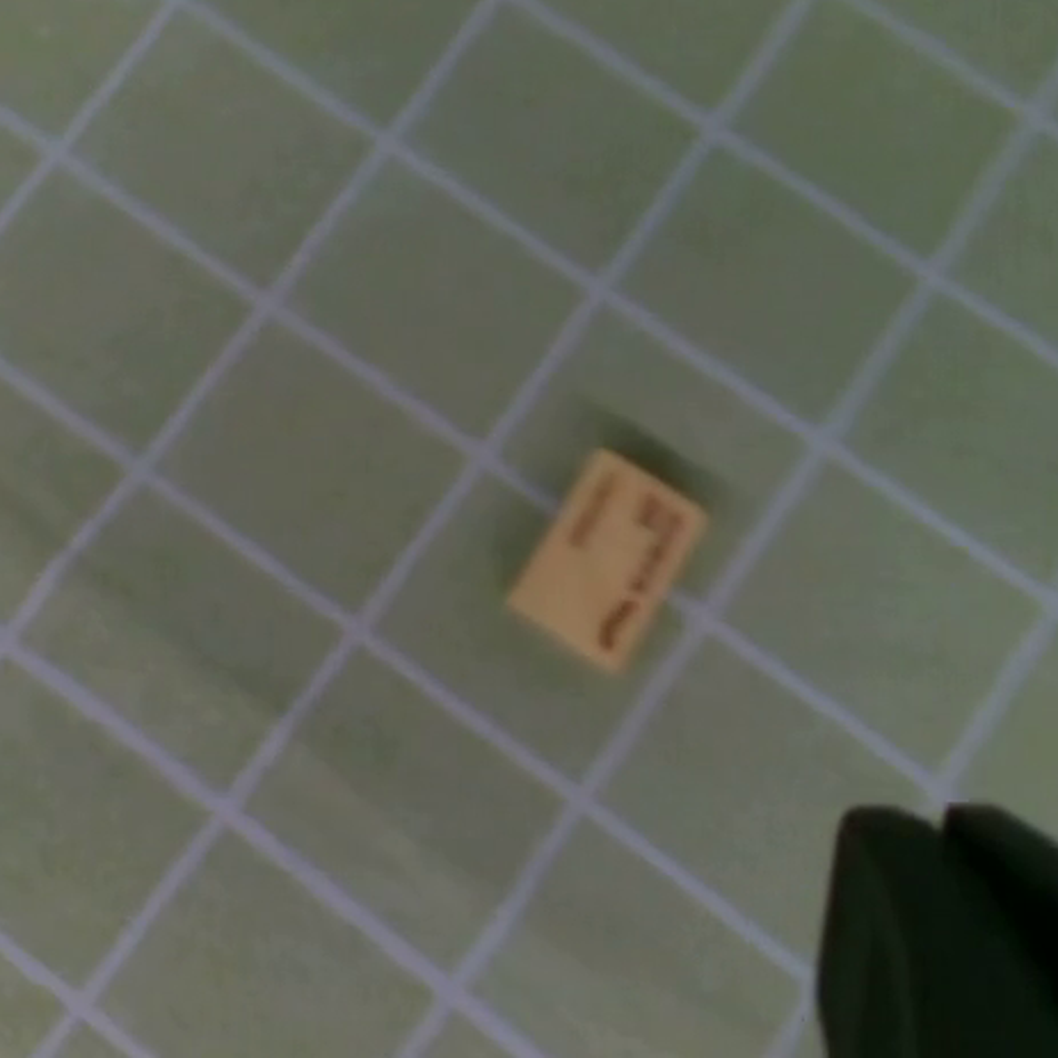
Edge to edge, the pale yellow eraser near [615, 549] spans 23 millimetres.
